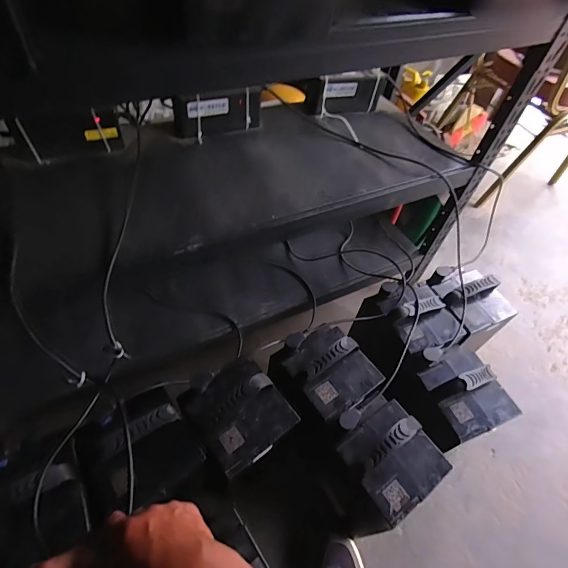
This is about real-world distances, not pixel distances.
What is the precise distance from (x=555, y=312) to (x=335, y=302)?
72.9 centimetres

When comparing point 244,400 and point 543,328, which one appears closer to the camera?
point 244,400

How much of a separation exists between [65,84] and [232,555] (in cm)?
72.2

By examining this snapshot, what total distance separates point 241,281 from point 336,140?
1.280ft

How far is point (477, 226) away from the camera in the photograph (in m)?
1.328

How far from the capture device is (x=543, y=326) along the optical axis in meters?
1.121

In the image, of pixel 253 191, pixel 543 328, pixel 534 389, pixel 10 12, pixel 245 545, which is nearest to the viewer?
pixel 10 12

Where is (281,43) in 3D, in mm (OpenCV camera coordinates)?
(-3, -247, 366)

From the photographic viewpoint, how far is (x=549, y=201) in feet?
4.866

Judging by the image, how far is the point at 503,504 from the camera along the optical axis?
0.802 meters

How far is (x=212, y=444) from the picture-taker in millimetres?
591

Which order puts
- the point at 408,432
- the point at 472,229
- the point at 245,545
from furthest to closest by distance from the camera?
the point at 472,229 → the point at 408,432 → the point at 245,545

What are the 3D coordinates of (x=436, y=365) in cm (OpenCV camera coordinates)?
(31.2, 16.5, 72.5)

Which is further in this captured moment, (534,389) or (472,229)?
(472,229)

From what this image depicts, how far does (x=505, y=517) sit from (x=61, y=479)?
891 mm

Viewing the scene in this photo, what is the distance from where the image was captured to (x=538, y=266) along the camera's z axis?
1.279 metres

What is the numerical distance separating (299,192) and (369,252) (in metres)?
0.390

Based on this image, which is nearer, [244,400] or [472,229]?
[244,400]

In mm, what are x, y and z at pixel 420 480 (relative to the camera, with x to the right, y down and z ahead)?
(223, 322, 583)

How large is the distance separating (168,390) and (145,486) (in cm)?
16.1

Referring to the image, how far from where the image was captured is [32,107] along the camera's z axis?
0.941ft

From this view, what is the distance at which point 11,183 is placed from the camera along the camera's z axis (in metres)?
0.567

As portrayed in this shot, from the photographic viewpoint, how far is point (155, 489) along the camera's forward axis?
0.544 metres
